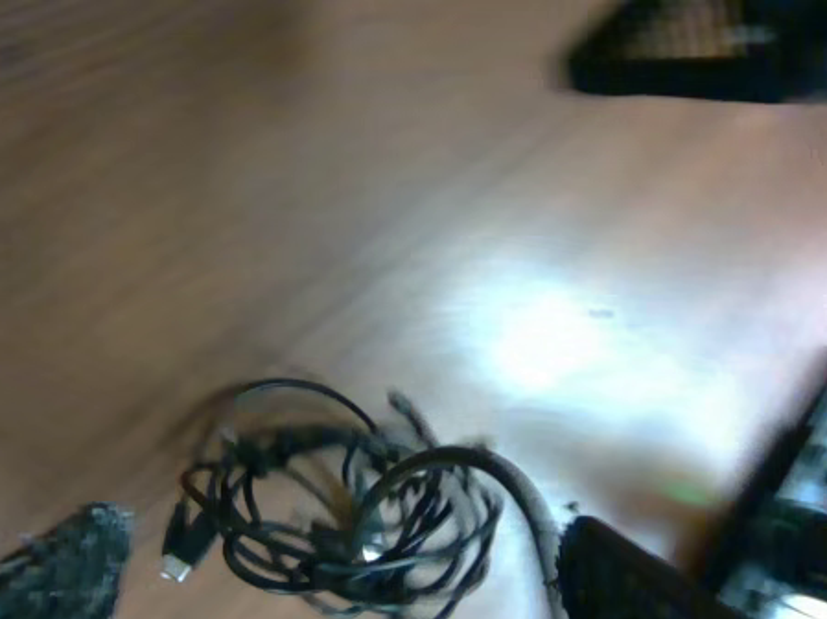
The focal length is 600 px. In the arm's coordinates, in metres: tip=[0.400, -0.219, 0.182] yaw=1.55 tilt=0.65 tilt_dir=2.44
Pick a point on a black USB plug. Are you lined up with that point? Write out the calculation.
Black USB plug: at (190, 537)
Going straight down, the gripper lands at: (166, 419)
Gap right in the image ≈ 0.011 m
Gap up in the image ≈ -0.054 m
Image right, in the arm's axes = (cos(yaw), sin(yaw)) = (cos(1.55), sin(1.55)) = (0.021, 1.000)
Image up, in the arm's axes = (-sin(yaw), cos(yaw)) = (-1.000, 0.021)
Move = gap right × image right + gap up × image up = 0.011 × (0.021, 1.000) + (-0.054) × (-1.000, 0.021) = (0.054, 0.010) m
New position = tip + move = (0.400, -0.219) + (0.054, 0.010) = (0.454, -0.209) m
Length of the move = √(0.054² + 0.010²) = 0.055 m
Lined up (within 0.02 m)? 0.055 ≥ 0.02, so no
